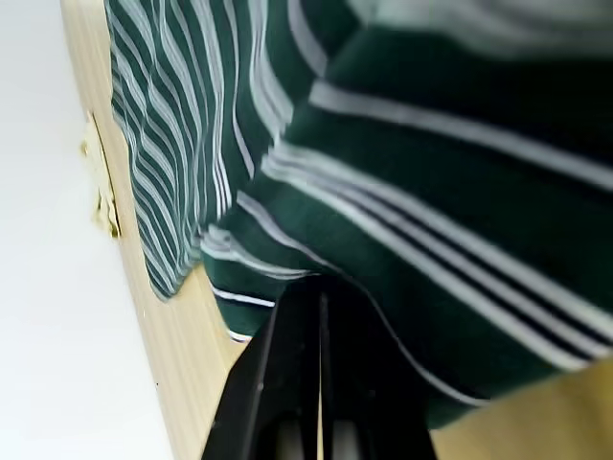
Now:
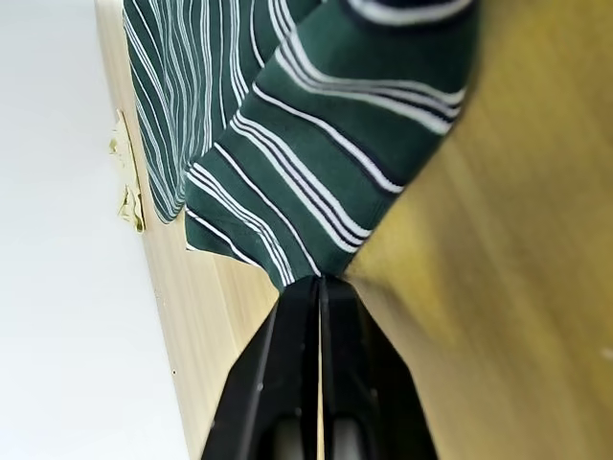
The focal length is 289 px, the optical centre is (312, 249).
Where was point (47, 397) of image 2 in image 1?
[31, 418]
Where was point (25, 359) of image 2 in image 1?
[6, 380]
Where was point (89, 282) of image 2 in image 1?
[70, 296]
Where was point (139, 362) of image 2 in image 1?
[126, 377]
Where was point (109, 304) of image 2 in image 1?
[92, 318]
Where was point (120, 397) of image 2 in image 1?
[107, 414]
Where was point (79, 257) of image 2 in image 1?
[57, 271]
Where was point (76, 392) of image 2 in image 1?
[61, 411]
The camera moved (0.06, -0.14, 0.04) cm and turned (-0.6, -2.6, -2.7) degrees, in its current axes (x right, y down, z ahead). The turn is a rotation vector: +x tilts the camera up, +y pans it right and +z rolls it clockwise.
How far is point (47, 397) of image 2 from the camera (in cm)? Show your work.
Match in image 1: (31, 418)
Lens distortion: small
With the camera's turn undone = (31, 418) rotated by (0.6, 2.6, 2.7) degrees = (50, 395)
Disparity in x = 50 - 47 = 3 px, too small to triangulate
Depth by eye ≈ 50.4 cm
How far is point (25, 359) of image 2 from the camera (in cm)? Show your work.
Match in image 1: (6, 380)
Lens distortion: too large to triangulate
Depth by eye ≈ 50.2 cm
